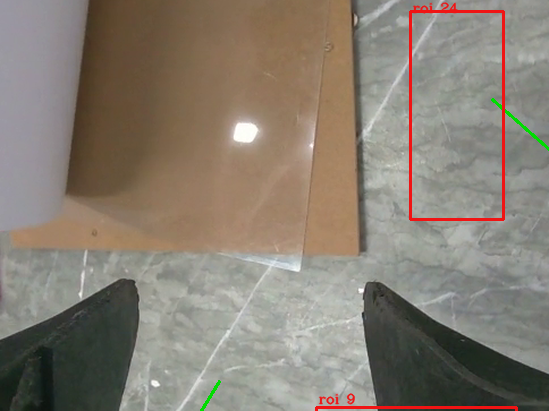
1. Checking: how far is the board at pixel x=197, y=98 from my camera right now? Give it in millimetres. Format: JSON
{"result_mm": 300}
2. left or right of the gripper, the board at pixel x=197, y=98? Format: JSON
{"result": "left"}
